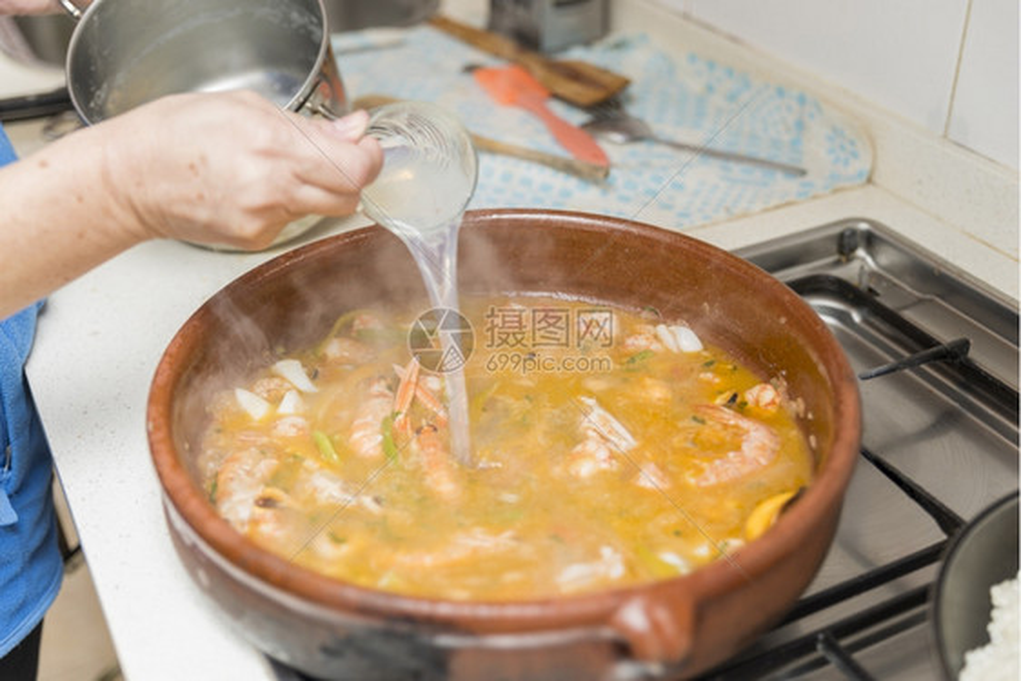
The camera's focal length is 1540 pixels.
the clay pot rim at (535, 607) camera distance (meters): 0.79
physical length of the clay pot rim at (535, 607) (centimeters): 37
